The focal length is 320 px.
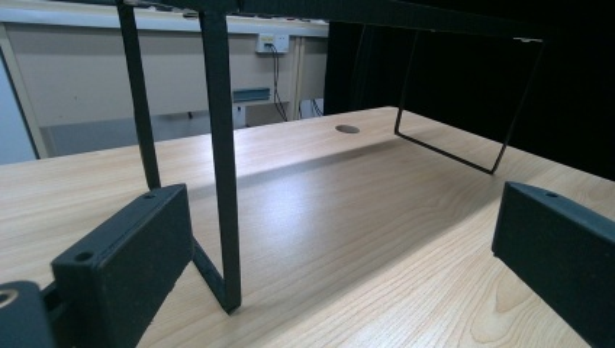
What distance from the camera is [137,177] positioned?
14.96 inches

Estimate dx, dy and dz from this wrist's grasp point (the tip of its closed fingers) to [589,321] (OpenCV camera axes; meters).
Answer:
(0.053, 0.025, -0.044)

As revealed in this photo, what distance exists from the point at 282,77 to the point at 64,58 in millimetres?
1040

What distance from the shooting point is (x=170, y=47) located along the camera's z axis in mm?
1443

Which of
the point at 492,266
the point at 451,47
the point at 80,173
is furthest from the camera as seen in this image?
the point at 451,47

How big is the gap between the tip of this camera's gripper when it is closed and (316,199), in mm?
259

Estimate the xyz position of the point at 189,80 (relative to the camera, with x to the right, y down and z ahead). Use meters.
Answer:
(-0.589, -0.467, 1.560)

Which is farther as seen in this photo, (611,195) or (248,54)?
(248,54)

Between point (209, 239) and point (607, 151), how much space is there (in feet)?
2.728

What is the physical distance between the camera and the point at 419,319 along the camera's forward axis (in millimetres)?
226

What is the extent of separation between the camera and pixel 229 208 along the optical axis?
185 mm

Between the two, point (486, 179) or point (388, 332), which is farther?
point (486, 179)

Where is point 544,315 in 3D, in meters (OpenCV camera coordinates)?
(0.182, 0.109, 0.240)

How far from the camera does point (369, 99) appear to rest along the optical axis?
4.571 feet

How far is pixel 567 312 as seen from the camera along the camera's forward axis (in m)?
0.075

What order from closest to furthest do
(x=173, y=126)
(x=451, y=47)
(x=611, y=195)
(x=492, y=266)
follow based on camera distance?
(x=492, y=266) < (x=611, y=195) < (x=451, y=47) < (x=173, y=126)

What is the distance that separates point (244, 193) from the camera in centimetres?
36.7

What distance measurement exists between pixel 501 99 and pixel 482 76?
0.254 feet

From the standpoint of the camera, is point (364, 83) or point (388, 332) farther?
point (364, 83)

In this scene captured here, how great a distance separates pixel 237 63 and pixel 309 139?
1.300 m

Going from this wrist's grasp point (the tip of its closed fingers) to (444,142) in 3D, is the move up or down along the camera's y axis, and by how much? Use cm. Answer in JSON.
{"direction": "up", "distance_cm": 6.9}

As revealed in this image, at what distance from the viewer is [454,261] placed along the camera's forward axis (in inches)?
11.39

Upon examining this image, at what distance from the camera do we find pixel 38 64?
1.182m

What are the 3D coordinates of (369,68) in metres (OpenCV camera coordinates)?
(0.260, -0.447, 1.332)

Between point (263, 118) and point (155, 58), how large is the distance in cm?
90.1

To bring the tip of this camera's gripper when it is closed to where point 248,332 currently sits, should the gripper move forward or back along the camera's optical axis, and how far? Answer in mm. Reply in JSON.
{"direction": "forward", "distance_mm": 90}

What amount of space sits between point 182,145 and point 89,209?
187 mm
